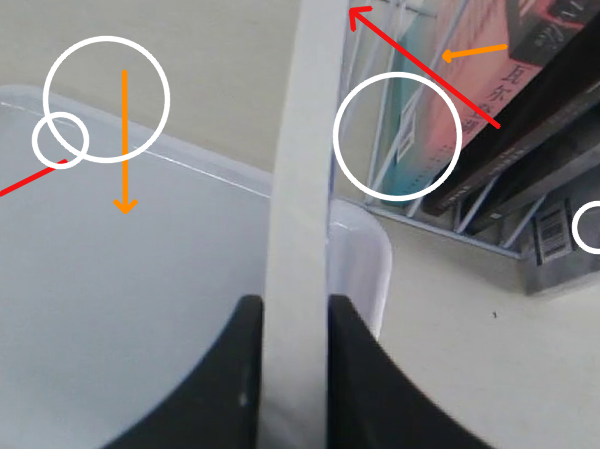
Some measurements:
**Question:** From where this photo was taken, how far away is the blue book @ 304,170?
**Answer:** approximately 3.9 in

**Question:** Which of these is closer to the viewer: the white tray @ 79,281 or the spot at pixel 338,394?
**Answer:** the spot at pixel 338,394

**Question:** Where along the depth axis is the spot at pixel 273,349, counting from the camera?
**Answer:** approximately 3.7 in

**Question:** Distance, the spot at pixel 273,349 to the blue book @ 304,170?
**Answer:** approximately 1.3 in

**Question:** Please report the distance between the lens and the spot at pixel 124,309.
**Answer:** approximately 11.6 in

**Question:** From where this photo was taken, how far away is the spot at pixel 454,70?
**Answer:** approximately 11.0 in

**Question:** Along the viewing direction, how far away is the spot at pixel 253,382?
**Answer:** approximately 3.5 in

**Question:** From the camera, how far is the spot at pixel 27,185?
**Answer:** approximately 12.2 in

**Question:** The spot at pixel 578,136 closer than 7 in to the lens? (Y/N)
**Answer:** N

